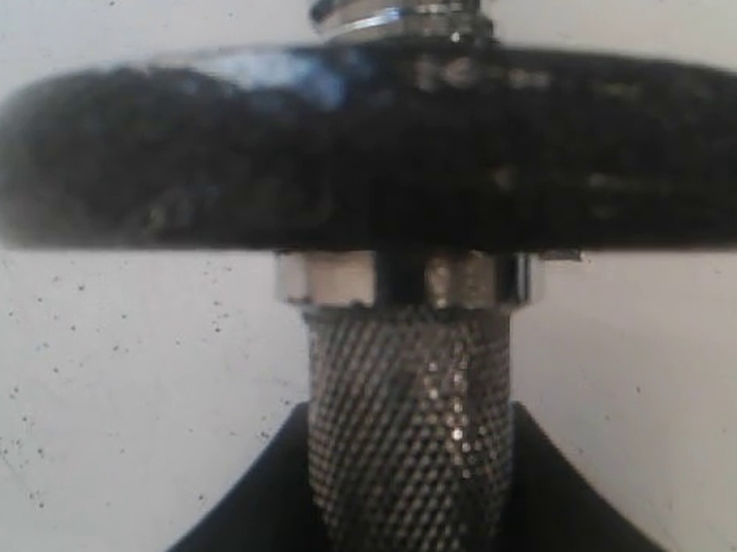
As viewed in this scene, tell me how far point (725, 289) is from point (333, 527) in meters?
0.123

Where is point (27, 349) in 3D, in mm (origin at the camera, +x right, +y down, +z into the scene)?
(-61, 13, 143)

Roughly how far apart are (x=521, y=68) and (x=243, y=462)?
10.6 cm

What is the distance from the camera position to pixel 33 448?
0.462 feet

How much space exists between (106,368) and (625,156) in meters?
0.114

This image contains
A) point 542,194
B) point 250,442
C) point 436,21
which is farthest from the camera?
point 250,442

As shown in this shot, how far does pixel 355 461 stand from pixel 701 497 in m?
0.110

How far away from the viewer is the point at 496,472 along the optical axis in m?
0.086

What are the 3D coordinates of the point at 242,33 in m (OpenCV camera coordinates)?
(-0.025, -0.049, 0.157)

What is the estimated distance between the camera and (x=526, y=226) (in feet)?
0.179

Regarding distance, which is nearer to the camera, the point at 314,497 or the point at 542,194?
the point at 542,194

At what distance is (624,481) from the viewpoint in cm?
16.2

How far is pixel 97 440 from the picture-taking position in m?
0.142

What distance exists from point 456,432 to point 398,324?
0.013 meters

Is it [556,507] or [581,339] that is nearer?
[556,507]

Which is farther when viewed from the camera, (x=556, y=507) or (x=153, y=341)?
(x=153, y=341)

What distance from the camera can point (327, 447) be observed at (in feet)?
0.282

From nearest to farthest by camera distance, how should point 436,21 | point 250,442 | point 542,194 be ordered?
point 542,194
point 436,21
point 250,442

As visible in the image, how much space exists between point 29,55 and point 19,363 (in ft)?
0.195

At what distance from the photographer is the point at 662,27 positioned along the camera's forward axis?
187 mm

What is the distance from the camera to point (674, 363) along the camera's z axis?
0.552 ft

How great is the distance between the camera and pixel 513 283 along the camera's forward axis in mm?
80

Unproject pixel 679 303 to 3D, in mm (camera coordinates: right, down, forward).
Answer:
(69, 6, 171)
